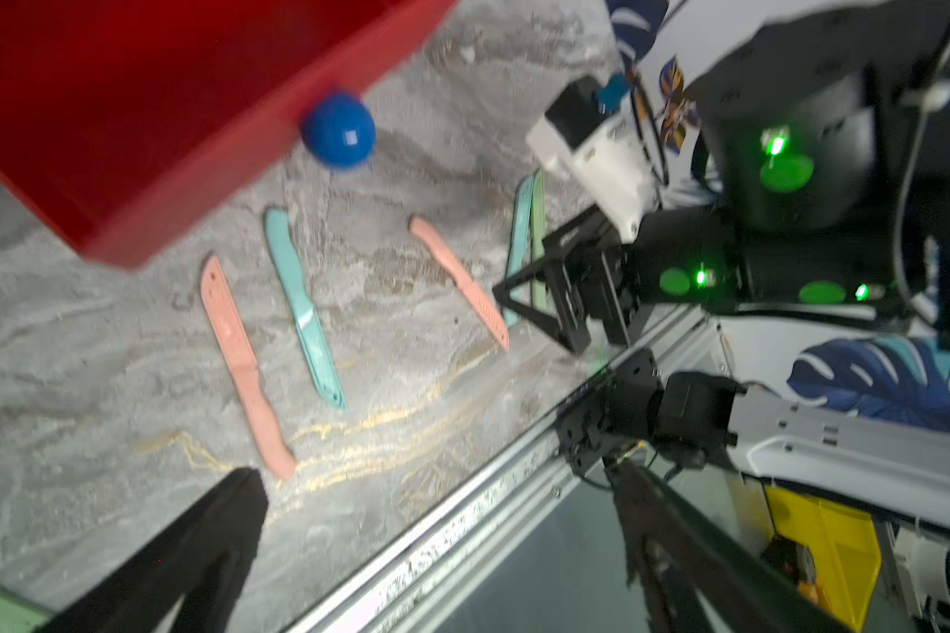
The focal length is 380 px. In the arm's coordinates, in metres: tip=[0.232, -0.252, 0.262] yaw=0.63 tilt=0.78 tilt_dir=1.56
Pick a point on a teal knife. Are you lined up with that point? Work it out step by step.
Teal knife: at (282, 252)
Going straight down, the gripper lands at: (286, 378)
Offset right in the image ~ -0.008 m
Offset up in the image ~ 0.096 m
Image right, in the arm's axes = (cos(yaw), sin(yaw)) = (cos(0.63), sin(0.63)) = (0.808, 0.589)
Image up, in the arm's axes = (-sin(yaw), cos(yaw)) = (-0.589, 0.808)
Move = offset right * image right + offset up * image up = -0.008 * (0.808, 0.589) + 0.096 * (-0.589, 0.808) = (-0.063, 0.073) m
Target = tip + move = (0.232, -0.252) + (-0.063, 0.073) = (0.169, -0.179) m
Length of the move = sqrt((-0.063)**2 + 0.073**2) = 0.096 m
Lined up (within 0.02 m)? 0.096 >= 0.02, so no
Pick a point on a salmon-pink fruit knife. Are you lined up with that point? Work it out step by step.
Salmon-pink fruit knife: at (218, 301)
Going straight down, the gripper lands at: (286, 378)
Offset right in the image ~ -0.051 m
Offset up in the image ~ 0.057 m
Image right, in the arm's axes = (cos(yaw), sin(yaw)) = (cos(0.63), sin(0.63)) = (0.808, 0.589)
Image up, in the arm's axes = (-sin(yaw), cos(yaw)) = (-0.589, 0.808)
Move = offset right * image right + offset up * image up = -0.051 * (0.808, 0.589) + 0.057 * (-0.589, 0.808) = (-0.075, 0.016) m
Target = tip + move = (0.232, -0.252) + (-0.075, 0.016) = (0.157, -0.236) m
Length of the move = sqrt((-0.075)**2 + 0.016**2) = 0.077 m
Lined up (within 0.02 m)? 0.077 >= 0.02, so no
